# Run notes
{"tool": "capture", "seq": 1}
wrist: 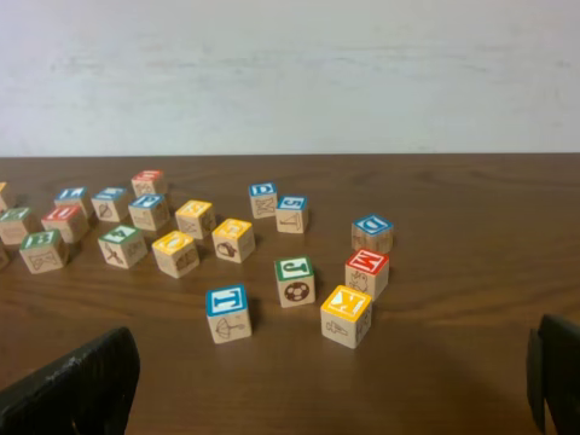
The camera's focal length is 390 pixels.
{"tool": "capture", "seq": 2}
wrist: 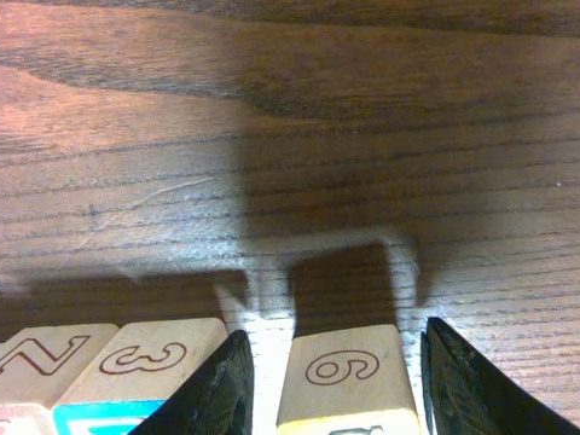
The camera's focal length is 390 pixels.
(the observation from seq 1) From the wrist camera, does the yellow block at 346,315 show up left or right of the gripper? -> Right.
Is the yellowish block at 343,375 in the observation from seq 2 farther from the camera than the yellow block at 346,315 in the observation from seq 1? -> No.
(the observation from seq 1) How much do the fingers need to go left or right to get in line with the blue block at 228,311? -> Left by 0.075 m.
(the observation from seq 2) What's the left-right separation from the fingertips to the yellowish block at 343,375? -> Right by 0.004 m.
